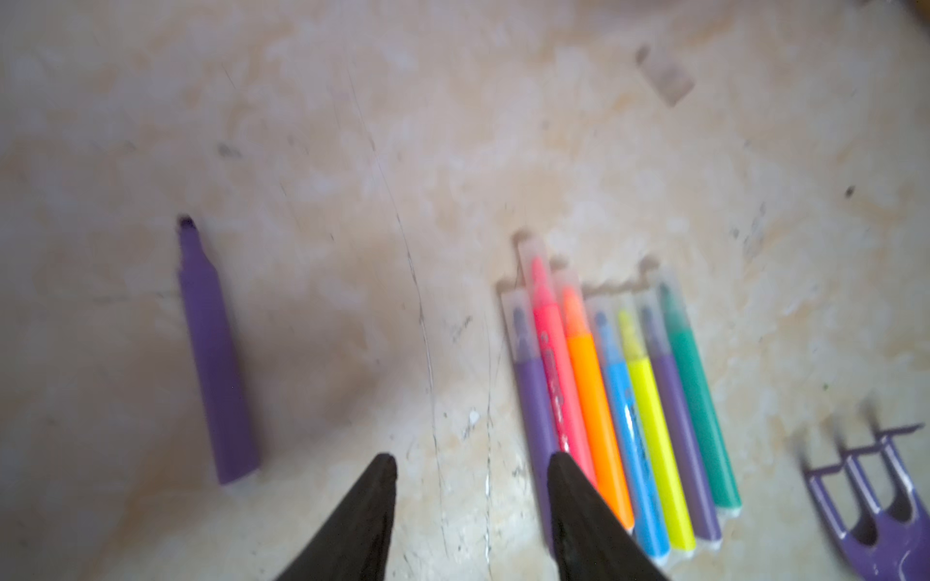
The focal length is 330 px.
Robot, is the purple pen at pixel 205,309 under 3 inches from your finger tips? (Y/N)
N
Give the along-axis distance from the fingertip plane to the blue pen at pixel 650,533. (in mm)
32 millimetres
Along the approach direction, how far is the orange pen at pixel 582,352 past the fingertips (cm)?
8.0 centimetres
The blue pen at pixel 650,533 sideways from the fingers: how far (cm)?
right by 9.2 centimetres
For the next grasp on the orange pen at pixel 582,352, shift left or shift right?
right
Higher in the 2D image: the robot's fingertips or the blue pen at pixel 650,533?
the robot's fingertips
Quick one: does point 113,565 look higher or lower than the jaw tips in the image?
lower
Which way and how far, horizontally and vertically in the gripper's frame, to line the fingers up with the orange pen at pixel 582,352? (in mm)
right by 61 millimetres, down by 21 millimetres
